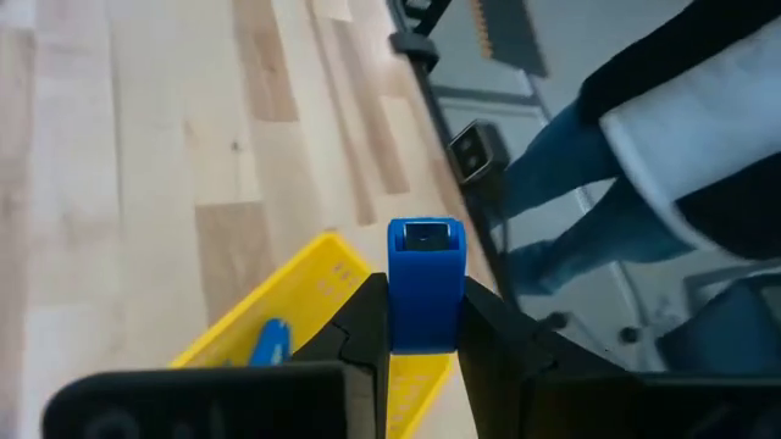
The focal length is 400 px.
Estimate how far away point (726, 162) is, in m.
0.600
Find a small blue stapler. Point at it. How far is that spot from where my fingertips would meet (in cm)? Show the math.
Where the fingertips would meet: at (429, 292), depth ≈ 11.0 cm
Small blue stapler: at (425, 283), depth ≈ 9.0 cm
Forward = object depth - fingertip depth = 9.0 - 11.0 = -2.0 cm
Right of the fingertips ≈ -0.3 cm
Down from the fingertips ≈ -0.5 cm
Total distance = √(forward² + right² + down²) = √((-2.0)² + (-0.3)² + (-0.5)²) = 2.1 cm
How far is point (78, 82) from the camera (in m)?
0.273
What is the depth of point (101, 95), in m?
0.277
